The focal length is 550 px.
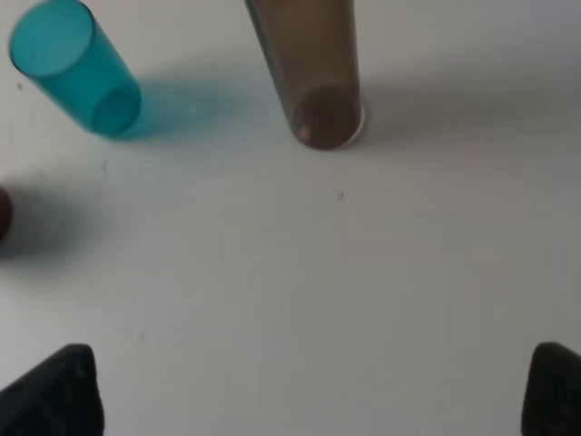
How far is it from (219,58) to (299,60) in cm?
16.8

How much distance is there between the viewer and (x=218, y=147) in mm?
459

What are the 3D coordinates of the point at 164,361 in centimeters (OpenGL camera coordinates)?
(-9.4, -10.4, -40.8)

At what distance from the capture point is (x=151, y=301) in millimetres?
424

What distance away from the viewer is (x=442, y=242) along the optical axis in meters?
0.408

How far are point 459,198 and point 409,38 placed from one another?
0.483 ft

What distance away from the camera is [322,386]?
15.17 inches

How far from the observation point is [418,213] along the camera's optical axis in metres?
0.418

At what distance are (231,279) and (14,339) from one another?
0.567 feet

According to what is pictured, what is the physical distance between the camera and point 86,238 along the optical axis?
0.448 metres

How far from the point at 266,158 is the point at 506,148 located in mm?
186

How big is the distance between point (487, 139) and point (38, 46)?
1.147ft

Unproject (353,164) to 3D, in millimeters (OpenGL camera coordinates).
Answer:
(48, 43, -437)

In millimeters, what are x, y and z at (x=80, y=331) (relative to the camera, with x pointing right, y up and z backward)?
(-161, -85, -424)

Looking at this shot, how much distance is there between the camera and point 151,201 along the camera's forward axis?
45.2 centimetres

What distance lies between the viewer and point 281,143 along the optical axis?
1.484ft

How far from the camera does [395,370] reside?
38.2cm

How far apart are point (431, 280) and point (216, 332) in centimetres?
16.2
